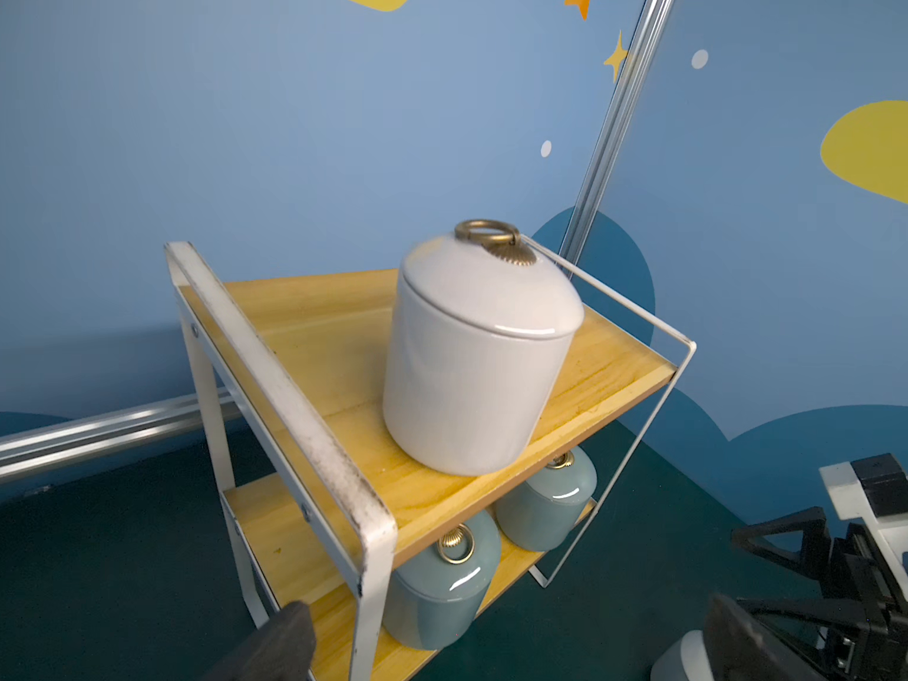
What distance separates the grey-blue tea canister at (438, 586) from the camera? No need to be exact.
0.23 m
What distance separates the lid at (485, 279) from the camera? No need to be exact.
0.14 m
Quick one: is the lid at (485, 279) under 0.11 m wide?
yes
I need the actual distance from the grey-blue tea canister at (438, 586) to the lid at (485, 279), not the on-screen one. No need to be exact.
0.18 m
